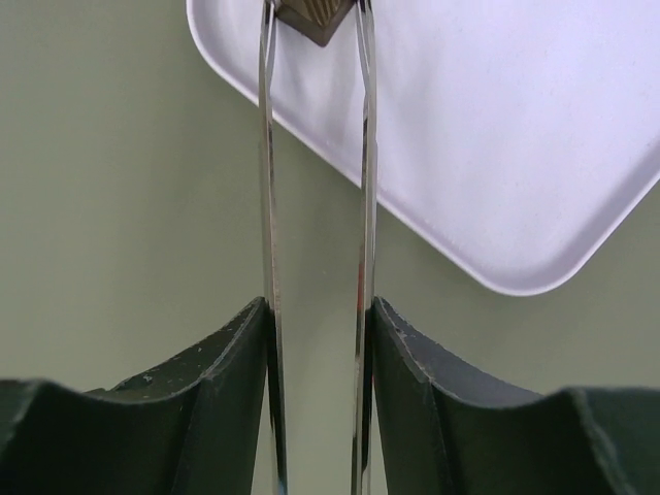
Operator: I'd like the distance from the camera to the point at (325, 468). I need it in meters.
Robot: 0.223 m
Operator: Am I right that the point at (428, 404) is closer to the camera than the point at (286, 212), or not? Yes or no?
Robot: yes
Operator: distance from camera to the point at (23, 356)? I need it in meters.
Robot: 0.209 m
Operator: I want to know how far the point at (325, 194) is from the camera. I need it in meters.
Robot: 0.198 m
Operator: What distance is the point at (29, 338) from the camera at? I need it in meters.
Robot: 0.207 m
